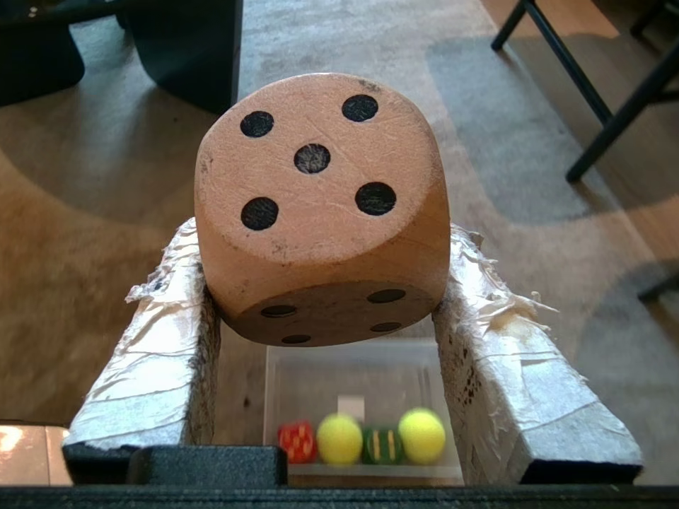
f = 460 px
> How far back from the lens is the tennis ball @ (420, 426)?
0.635m
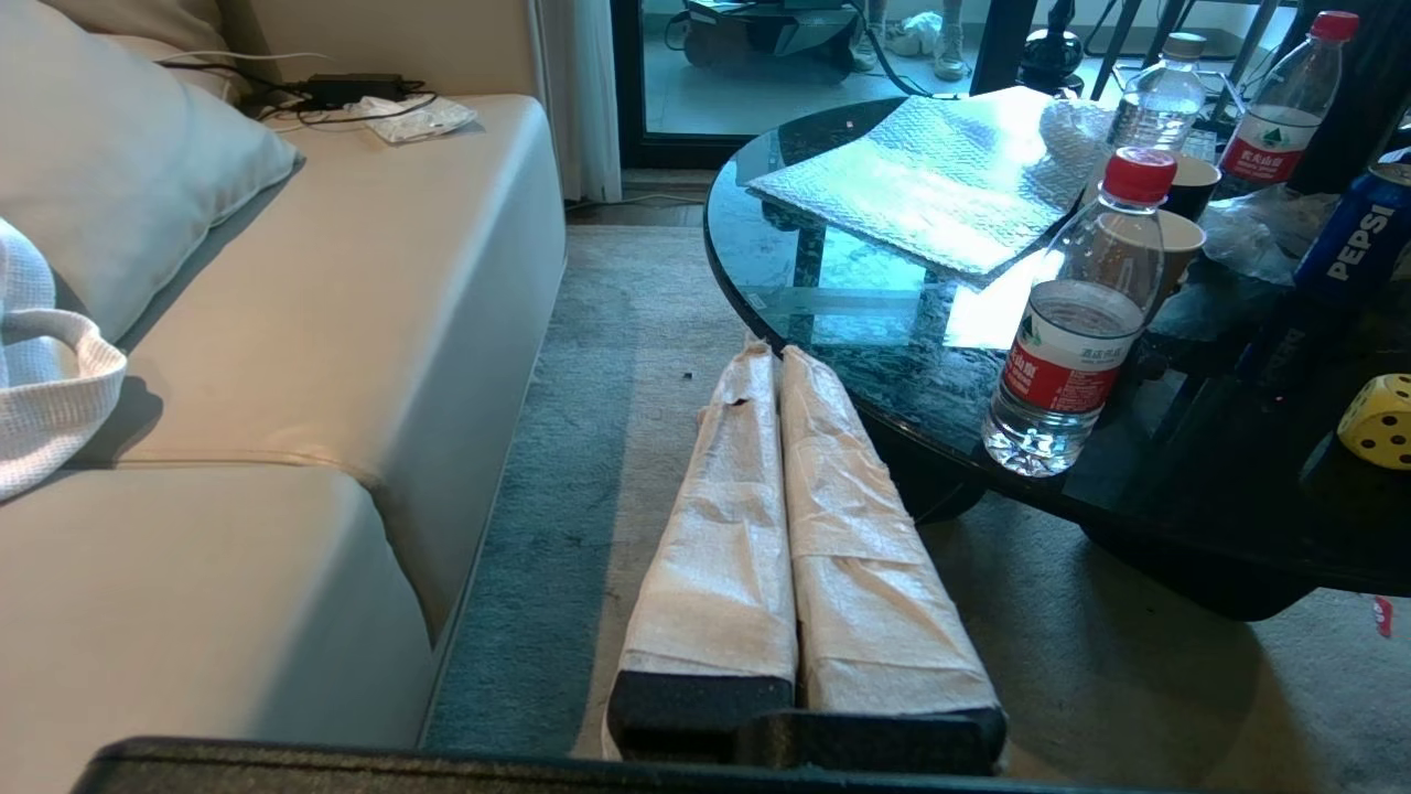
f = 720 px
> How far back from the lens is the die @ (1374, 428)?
0.491m
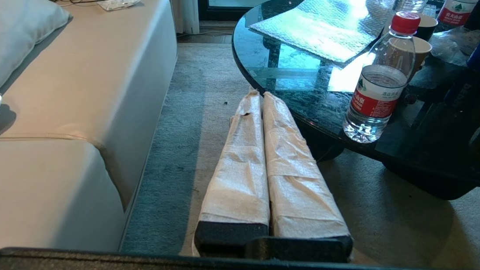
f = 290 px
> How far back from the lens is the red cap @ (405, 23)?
0.365m
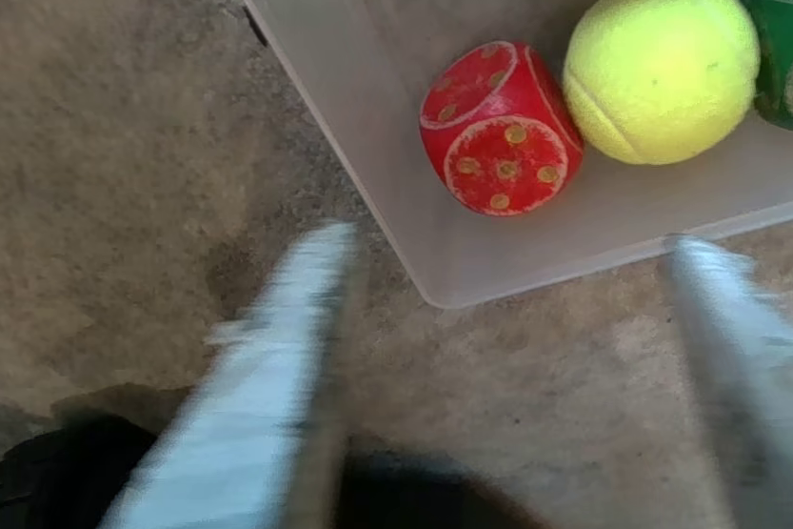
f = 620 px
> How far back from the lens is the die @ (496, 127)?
0.219m
